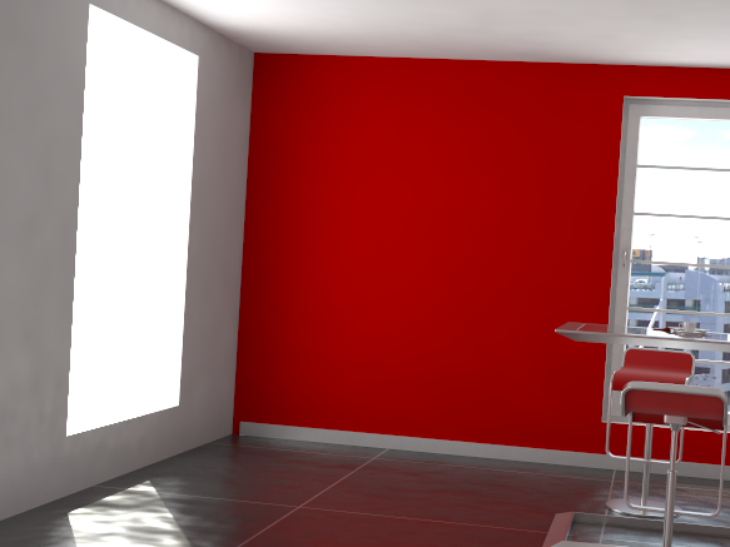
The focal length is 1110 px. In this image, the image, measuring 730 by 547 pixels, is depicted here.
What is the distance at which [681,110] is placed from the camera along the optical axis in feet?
23.1

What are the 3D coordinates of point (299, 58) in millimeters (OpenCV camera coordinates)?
(-431, -1446, 7570)

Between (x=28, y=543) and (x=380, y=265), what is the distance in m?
3.32

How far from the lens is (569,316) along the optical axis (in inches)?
280

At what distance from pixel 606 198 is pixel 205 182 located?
8.30ft

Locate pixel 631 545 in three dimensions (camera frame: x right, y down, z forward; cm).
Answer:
(124, 127, 507)

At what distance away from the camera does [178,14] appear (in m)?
6.48

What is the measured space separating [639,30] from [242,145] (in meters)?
2.82

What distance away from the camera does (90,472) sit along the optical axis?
5.81 meters

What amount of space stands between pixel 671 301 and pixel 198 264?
3015 mm

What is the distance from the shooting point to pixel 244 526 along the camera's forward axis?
513cm

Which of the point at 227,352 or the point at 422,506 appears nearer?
the point at 422,506

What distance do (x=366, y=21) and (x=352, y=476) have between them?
2.60 m

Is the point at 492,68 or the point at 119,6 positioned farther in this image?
the point at 492,68

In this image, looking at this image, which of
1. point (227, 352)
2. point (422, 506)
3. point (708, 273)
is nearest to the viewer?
point (422, 506)

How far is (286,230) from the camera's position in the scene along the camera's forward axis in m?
7.59

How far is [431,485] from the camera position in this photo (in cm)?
626

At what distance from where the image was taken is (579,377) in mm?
7085

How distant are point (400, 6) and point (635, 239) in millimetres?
2302

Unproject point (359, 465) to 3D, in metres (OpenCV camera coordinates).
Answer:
(-0.03, 1.17, 6.77)

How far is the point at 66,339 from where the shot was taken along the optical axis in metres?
5.51

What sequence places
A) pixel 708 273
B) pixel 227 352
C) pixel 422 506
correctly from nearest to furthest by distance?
pixel 422 506
pixel 708 273
pixel 227 352

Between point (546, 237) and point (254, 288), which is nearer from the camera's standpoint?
point (546, 237)
